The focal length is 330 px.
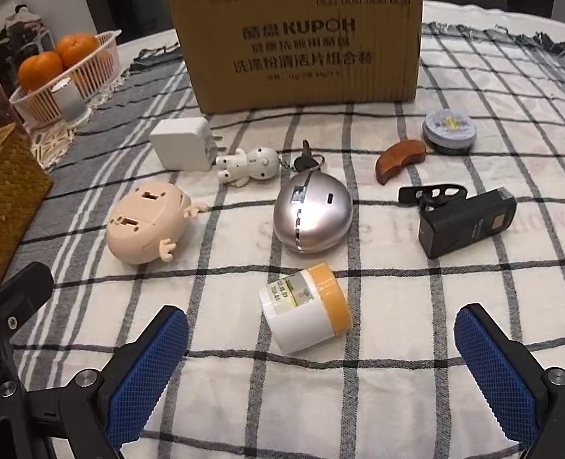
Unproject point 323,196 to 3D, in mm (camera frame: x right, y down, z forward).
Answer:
(26, -21, 209)

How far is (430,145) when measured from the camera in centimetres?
26.2

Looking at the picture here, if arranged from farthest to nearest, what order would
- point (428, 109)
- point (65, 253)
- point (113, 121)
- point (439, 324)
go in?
point (113, 121), point (428, 109), point (65, 253), point (439, 324)

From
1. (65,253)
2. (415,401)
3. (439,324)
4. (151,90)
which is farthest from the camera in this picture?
(151,90)

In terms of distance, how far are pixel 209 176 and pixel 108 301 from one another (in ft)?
0.451

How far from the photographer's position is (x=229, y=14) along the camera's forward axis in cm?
24.4

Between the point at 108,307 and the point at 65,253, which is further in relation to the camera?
the point at 65,253

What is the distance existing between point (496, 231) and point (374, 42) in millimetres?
193

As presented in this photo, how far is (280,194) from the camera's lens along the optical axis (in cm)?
22.2

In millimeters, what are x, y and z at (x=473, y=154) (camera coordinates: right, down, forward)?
(167, -65, 247)

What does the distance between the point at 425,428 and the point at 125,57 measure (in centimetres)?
79.6

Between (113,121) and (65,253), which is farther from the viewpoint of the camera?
(113,121)

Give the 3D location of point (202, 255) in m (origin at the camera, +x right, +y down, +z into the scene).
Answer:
(-0.058, 0.019, 0.233)

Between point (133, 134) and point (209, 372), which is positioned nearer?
point (209, 372)

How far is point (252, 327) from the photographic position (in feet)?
0.634

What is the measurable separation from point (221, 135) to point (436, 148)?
0.208m

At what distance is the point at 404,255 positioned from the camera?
8.03 inches

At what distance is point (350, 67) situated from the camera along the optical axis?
27.7 centimetres

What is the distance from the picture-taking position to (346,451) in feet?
0.456

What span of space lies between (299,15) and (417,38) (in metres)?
0.109

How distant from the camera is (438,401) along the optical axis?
144 millimetres

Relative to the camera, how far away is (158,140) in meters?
0.273

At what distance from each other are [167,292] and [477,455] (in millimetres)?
218
